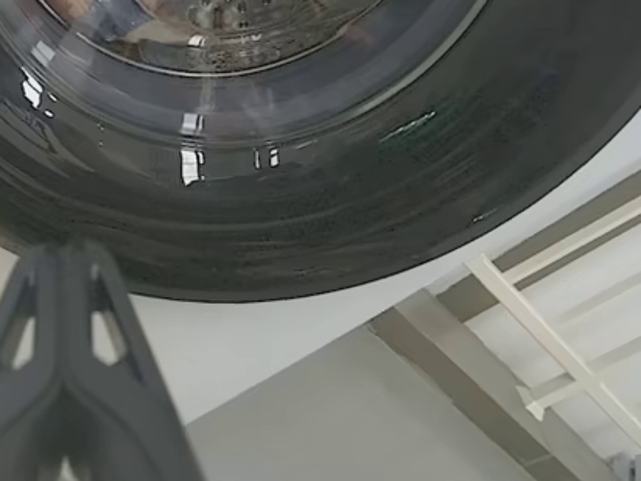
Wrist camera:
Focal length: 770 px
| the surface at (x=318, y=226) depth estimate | 461 mm |
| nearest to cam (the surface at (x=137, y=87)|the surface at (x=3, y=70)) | the surface at (x=3, y=70) |
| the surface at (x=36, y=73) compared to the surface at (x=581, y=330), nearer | the surface at (x=36, y=73) |
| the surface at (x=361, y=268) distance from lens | 473 mm |
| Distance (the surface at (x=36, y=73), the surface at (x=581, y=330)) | 1284 mm |
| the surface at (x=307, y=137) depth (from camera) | 453 mm |
